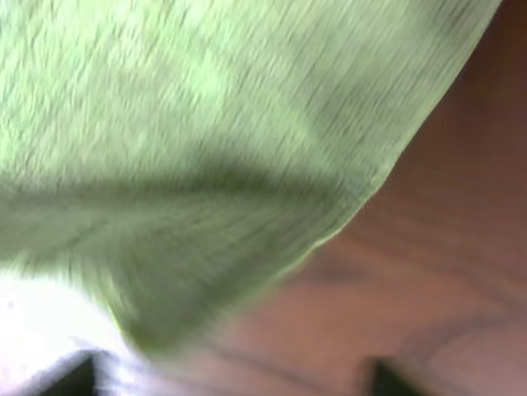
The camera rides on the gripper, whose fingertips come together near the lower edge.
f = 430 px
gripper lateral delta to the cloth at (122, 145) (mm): 51 left
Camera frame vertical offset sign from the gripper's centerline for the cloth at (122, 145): up
